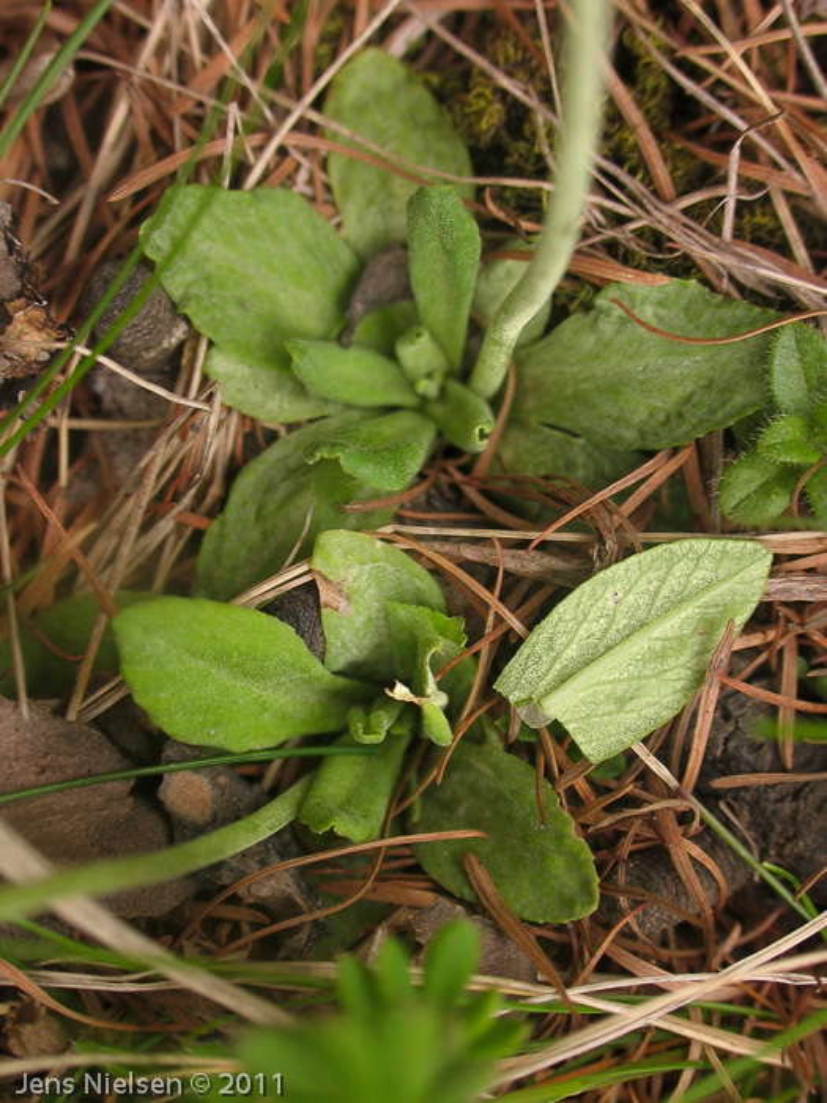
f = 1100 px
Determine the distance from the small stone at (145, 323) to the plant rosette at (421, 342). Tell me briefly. That's roughly 0.038m.
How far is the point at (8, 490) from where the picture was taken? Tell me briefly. The camera is 0.155m from the point at (8, 490).
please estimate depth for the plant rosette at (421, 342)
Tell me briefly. Looks like 0.152m.
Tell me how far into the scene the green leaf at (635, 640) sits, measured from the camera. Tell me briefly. I'd say 0.139m.
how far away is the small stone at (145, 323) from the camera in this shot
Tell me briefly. About 0.151m.
